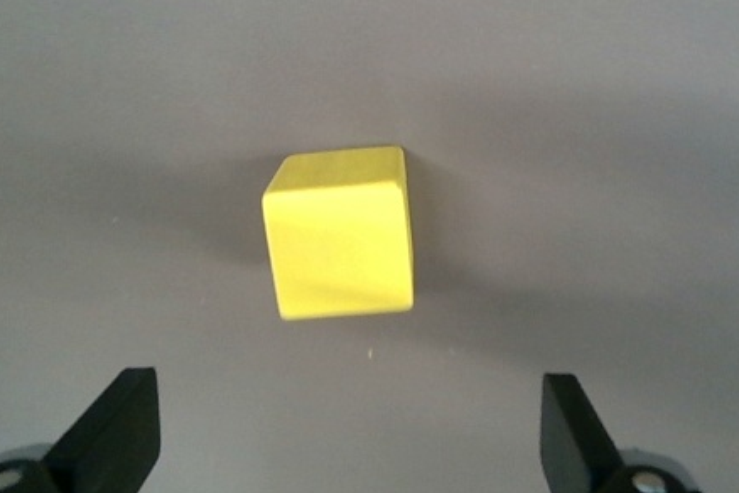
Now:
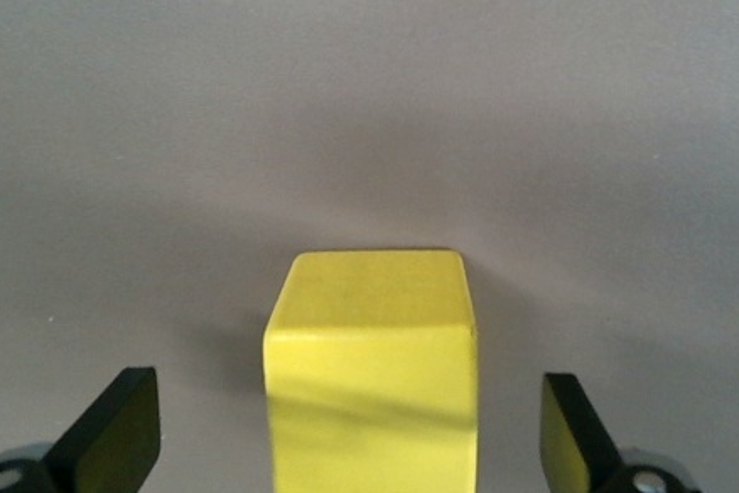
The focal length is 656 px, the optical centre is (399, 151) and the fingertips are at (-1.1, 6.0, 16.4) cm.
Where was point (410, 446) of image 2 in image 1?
[365, 260]
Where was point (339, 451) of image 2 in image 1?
[318, 268]
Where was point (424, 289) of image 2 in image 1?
[371, 165]
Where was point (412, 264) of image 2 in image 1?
[365, 154]
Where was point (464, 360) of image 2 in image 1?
[398, 201]
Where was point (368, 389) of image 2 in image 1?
[333, 221]
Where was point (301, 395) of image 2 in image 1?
[289, 232]
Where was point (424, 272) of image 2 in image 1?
[372, 157]
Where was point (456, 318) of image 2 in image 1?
[390, 177]
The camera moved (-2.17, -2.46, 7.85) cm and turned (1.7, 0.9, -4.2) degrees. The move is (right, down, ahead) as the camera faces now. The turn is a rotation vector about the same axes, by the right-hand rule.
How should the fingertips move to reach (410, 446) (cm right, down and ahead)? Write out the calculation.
Match in image 1: (365, 260)
Lens distortion: small
Corrected for the turn = (365, 260) rotated by (-1.7, -0.9, 4.2) degrees = (346, 277)
Parallax in y = 277 - 446 = -169 px
Pixels from centre = 277 - 151 = 126 px
Depth = (focal length * move down - pixels from centre * move ahead) / parallax = (656 * (-2.46) - 126 * 7.85) / (-169) = (-1613.76 - 989.1) / (-169) = -2602.86 / (-169) = 15.4 cm
Right of the camera = (x - centre x) * depth / focal length = (410 - 399) * 15.4 / 656 = 0.3 cm
Down from the camera = (y - centre y) * depth / focal length = (446 - 151) * 15.4 / 656 = 6.9 cm
From the fingertips = (right, down, depth) - fingertips = (0.3, 6.9, 15.4) - (-1.1, 6.0, 16.4) = (1.4, 0.9, -1.0) cm
Between the fingers? yes
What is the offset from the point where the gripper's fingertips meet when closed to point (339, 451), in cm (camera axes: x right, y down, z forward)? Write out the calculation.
Match in image 1: (318, 268)
Lens distortion: small
Corrected for the turn = (318, 268) rotated by (-1.7, -0.9, 4.2) degrees = (298, 282)
Parallax in y = 282 - 451 = -169 px
Pixels from centre = 282 - 151 = 131 px
Depth = (focal length * move down - pixels from centre * move ahead) / parallax = (656 * (-2.46) - 131 * 7.85) / (-169) = (-1613.76 - 1028.35) / (-169) = -2642.11 / (-169) = 15.6 cm
Right of the camera = (x - centre x) * depth / focal length = (339 - 399) * 15.6 / 656 = -1.4 cm
Down from the camera = (y - centre y) * depth / focal length = (451 - 151) * 15.6 / 656 = 7.1 cm
From the fingertips = (right, down, depth) - fingertips = (-1.4, 7.1, 15.6) - (-1.1, 6.0, 16.4) = (-0.3, 1.1, -0.8) cm
Between the fingers? maybe
